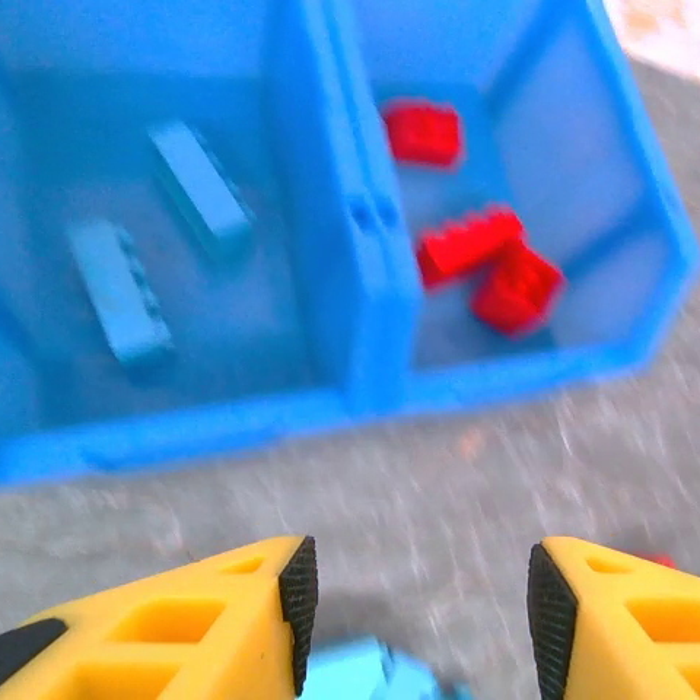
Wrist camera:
### Distance of the light blue brick seen at (372, 675) from the gripper fingertips? Round it. Tell me briefly.
18 cm away.

